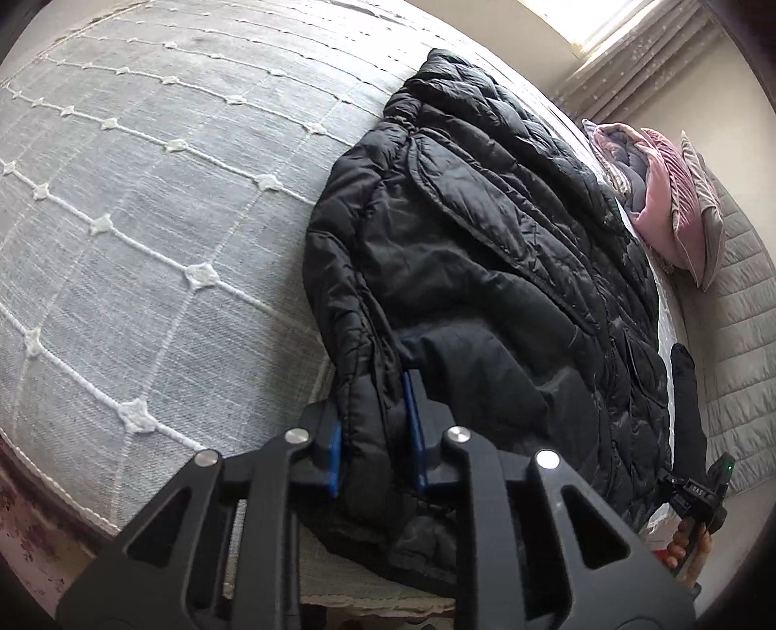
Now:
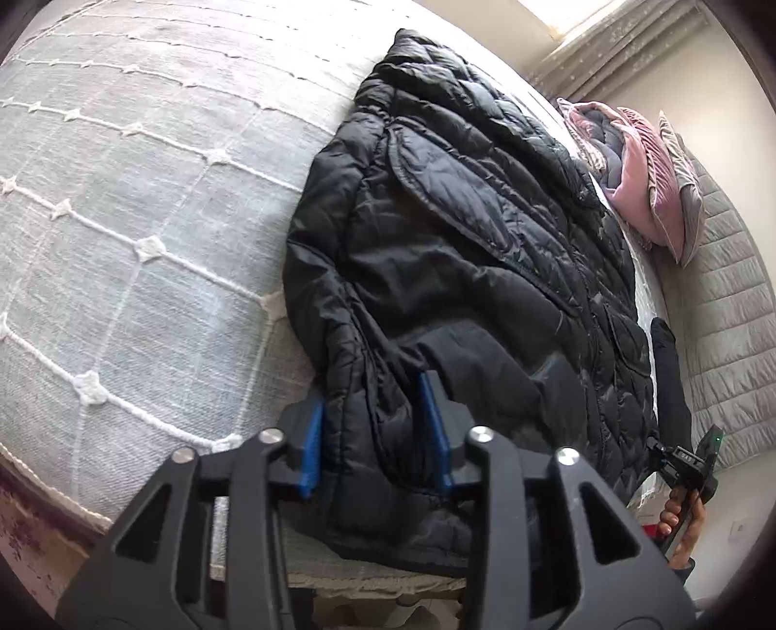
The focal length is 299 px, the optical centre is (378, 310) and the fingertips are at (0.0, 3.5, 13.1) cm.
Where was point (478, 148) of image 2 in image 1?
[501, 163]
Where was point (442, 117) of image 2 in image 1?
[466, 131]
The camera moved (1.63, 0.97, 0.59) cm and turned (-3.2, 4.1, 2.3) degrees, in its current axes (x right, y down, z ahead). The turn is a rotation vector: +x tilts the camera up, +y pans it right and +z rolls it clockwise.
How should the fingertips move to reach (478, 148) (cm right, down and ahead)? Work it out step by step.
Match in image 1: (501, 163)
Lens distortion: too large to triangulate
Depth ≈ 23.2 cm
Right of the camera ≈ 9.2 cm
Down from the camera ≈ -14.8 cm
Offset = (right, down, depth) - fingertips = (9.2, -14.8, 23.2) - (0.0, 3.5, 13.1) = (9.2, -18.3, 10.1) cm
Between the fingers? no
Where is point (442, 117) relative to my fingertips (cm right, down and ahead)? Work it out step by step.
Match in image 1: (466, 131)
Lens distortion: too large to triangulate
Depth ≈ 22.2 cm
Right of the camera ≈ 5.7 cm
Down from the camera ≈ -17.3 cm
Offset = (right, down, depth) - fingertips = (5.7, -17.3, 22.2) - (0.0, 3.5, 13.1) = (5.7, -20.8, 9.1) cm
Between the fingers? no
